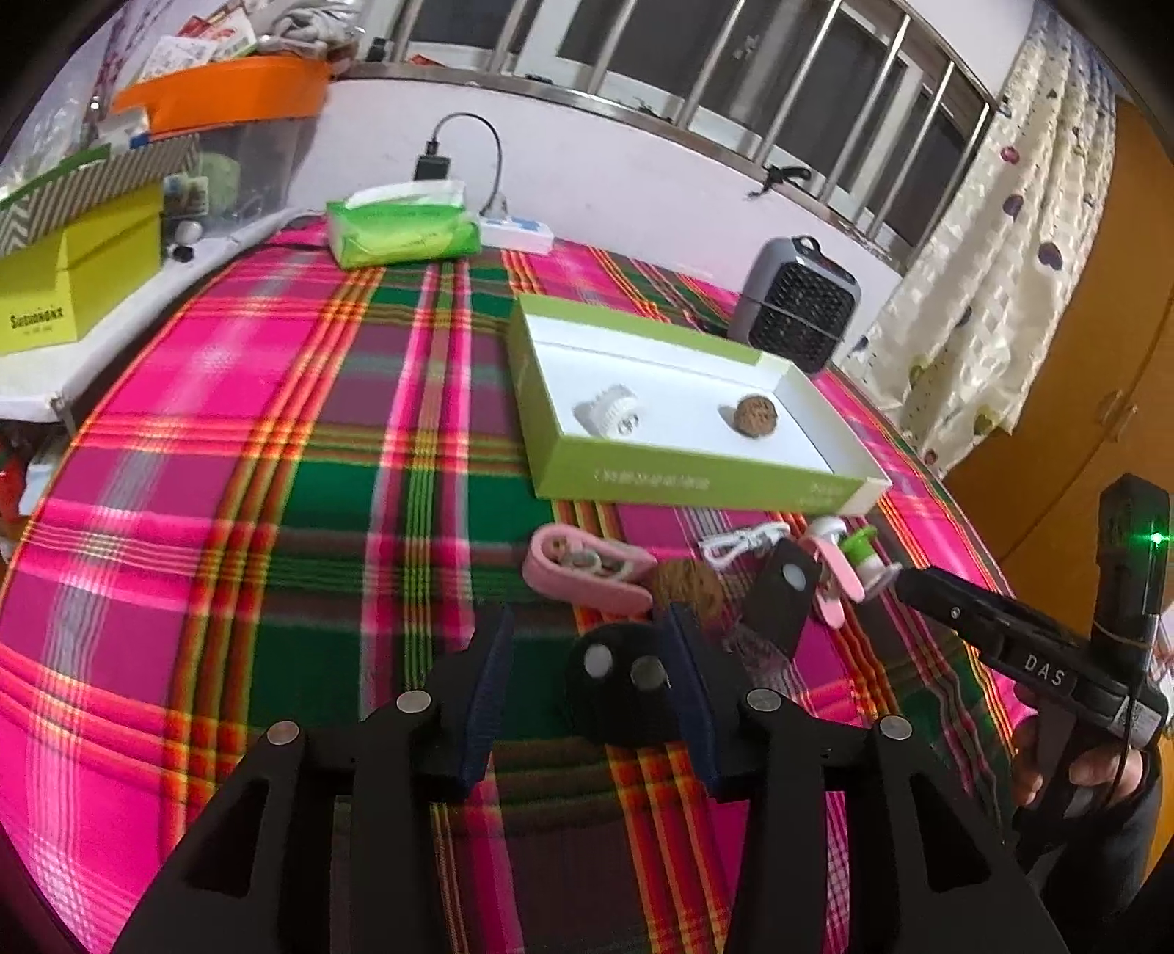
The width of the pink clip at (569, 564) is 2.5cm.
Between the green tissue pack and the pink clip at (569, 564), the one more in the foreground is the pink clip.
